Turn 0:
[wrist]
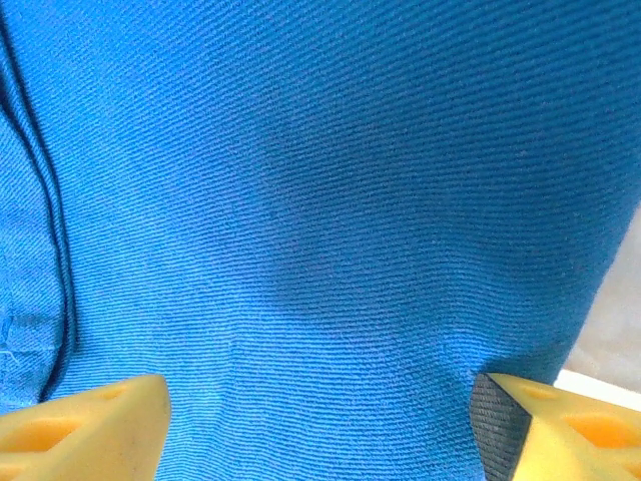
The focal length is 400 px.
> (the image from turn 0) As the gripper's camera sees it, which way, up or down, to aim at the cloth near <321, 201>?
up
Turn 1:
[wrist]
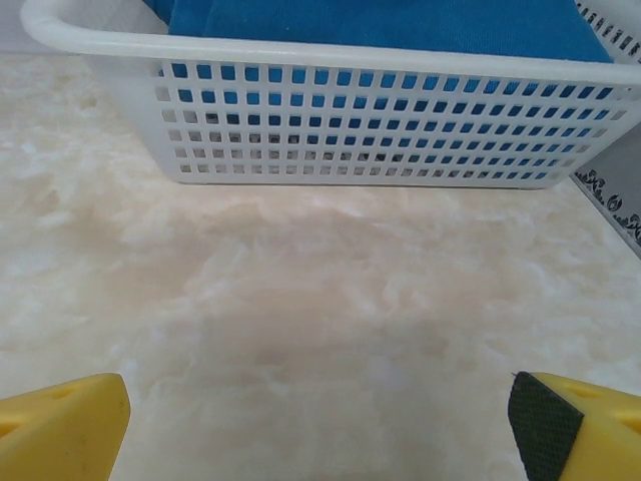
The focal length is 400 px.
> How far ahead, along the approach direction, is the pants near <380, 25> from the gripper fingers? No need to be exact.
185 millimetres
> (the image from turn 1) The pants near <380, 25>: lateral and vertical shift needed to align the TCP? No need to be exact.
right by 34 millimetres; up by 88 millimetres
